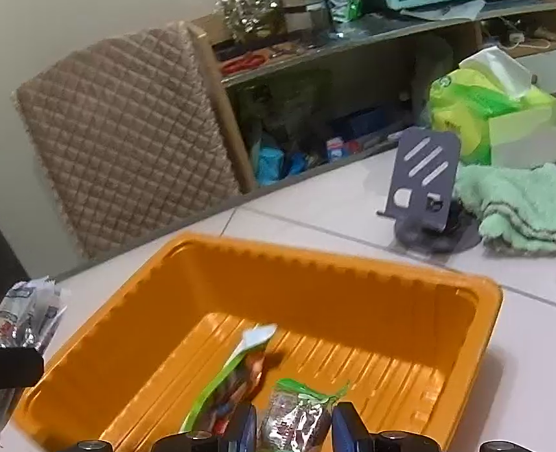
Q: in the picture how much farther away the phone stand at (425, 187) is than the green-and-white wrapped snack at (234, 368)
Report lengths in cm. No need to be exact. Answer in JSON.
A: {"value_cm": 8}
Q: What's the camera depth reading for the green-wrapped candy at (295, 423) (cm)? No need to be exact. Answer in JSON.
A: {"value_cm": 13}
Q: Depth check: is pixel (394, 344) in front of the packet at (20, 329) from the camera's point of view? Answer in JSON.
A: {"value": false}
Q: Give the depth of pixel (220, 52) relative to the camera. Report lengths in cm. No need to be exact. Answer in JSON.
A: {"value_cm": 108}
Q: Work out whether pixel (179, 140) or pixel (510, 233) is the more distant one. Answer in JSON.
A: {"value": "pixel (179, 140)"}
